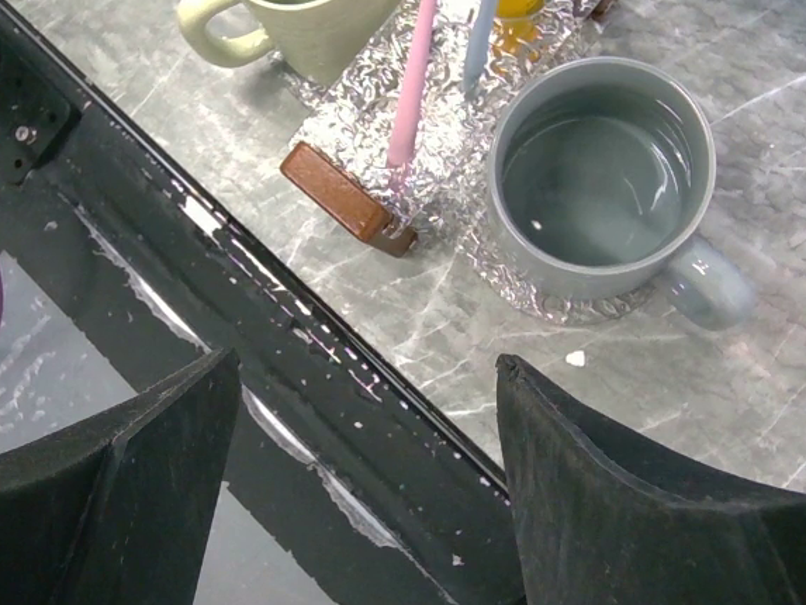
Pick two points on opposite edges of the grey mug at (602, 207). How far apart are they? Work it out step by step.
Actual size ≈ 8.6 cm
Endpoints: (499, 236), (715, 177)
Size in the image = √((715 − 499)² + (236 − 177)²) = 224 px
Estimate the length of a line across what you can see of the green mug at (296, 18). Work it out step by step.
Actual size ≈ 10.6 cm
Endpoints: (179, 18), (386, 18)
Size in the image = 386 − 179 = 207 px
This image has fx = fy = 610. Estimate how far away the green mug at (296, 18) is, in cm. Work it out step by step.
Distance from the camera = focal length × actual size ÷ size in the image = 610 × 10.6 ÷ 207 = 31.2 cm
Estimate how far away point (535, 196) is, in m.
0.326
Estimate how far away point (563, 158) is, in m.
0.323
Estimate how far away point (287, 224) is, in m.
0.376
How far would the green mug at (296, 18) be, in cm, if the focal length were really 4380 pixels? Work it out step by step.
Distance from the camera = focal length × actual size ÷ size in the image = 4380 × 10.6 ÷ 207 = 224.3 cm
